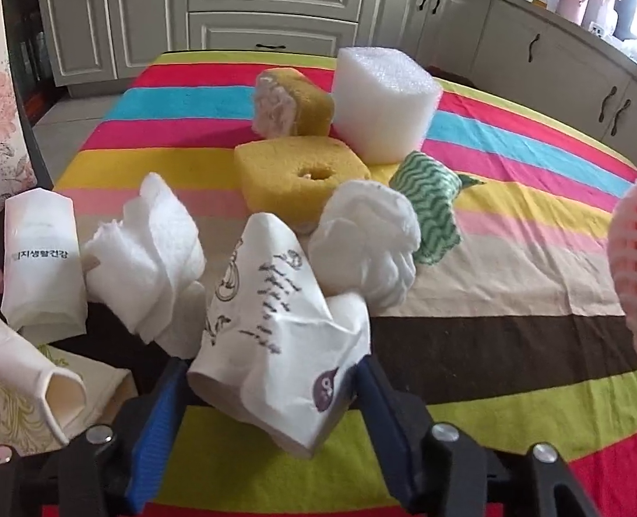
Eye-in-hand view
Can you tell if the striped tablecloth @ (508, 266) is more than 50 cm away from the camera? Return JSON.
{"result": false}
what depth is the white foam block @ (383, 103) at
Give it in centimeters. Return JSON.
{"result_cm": 20.8}
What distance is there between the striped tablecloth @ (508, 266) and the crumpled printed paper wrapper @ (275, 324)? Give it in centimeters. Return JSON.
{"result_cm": 17.2}
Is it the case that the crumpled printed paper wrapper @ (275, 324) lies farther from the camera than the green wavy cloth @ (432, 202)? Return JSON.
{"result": false}
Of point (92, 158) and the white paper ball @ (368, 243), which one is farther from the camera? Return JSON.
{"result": "point (92, 158)"}
